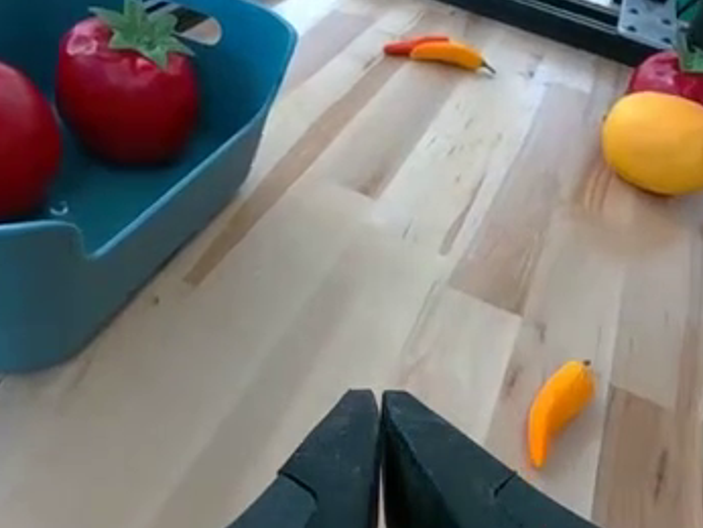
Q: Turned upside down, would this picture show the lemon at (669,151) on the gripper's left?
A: Yes
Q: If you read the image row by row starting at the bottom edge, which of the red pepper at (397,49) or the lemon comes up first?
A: The lemon
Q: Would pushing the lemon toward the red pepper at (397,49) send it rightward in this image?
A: No
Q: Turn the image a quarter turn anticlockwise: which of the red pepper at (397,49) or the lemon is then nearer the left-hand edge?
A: The red pepper
